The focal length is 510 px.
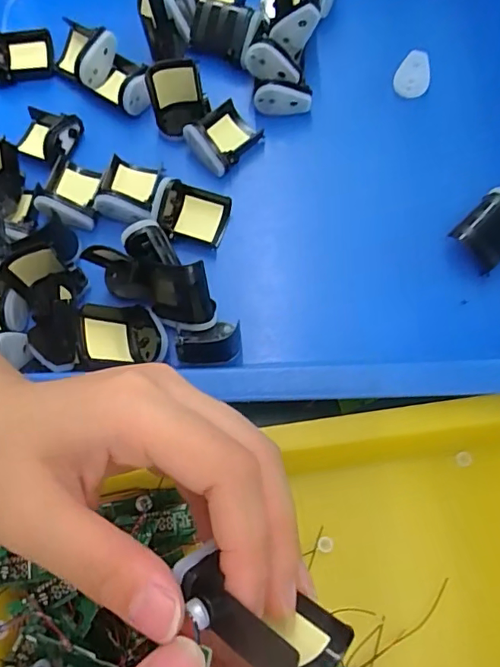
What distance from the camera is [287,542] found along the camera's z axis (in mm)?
141

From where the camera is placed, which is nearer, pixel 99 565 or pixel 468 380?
pixel 99 565

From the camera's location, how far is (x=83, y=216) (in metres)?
0.310

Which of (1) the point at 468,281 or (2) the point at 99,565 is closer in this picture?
(2) the point at 99,565

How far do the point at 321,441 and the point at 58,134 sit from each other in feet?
0.798

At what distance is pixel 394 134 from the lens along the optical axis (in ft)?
1.104

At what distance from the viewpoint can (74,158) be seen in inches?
13.17

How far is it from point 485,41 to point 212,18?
0.182 metres

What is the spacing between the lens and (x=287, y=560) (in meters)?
0.140

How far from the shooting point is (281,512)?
0.142 meters

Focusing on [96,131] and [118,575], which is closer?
[118,575]

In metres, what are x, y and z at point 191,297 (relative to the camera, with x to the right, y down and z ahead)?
(-0.031, -0.018, 0.267)

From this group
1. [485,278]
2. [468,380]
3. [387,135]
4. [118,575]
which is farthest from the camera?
[387,135]

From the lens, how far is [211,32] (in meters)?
0.350

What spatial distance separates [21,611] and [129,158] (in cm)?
26.5

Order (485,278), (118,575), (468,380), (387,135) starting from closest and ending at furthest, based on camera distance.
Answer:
(118,575), (468,380), (485,278), (387,135)

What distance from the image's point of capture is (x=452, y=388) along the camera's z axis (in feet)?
0.799

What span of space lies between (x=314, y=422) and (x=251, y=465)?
12.0 centimetres

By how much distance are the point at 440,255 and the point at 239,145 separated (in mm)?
141

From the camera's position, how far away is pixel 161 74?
31.3 cm

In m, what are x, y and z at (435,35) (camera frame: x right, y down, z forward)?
(0.125, -0.198, 0.353)

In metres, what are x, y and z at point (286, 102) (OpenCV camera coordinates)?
(0.023, -0.145, 0.332)

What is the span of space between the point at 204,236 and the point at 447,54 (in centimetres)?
21.0
